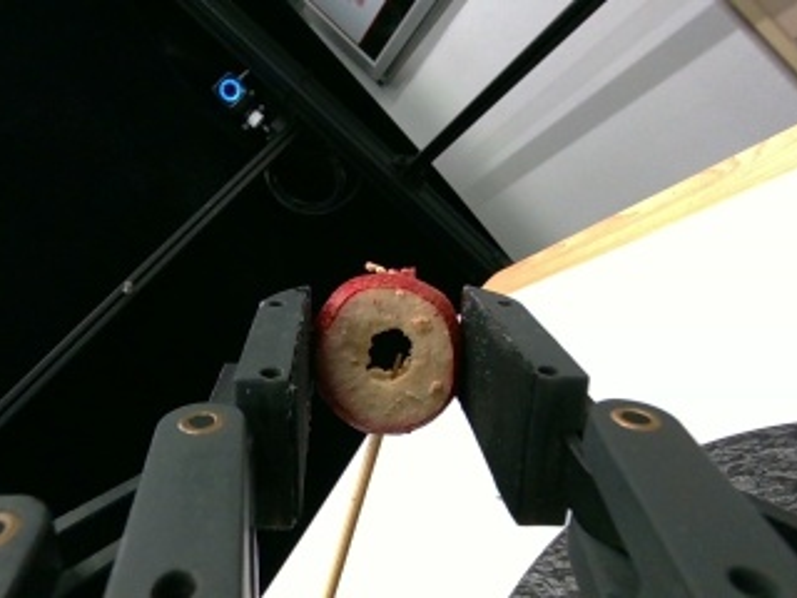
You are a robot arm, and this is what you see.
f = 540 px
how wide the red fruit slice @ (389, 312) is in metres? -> 0.024 metres
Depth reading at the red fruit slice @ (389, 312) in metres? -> 0.092 metres
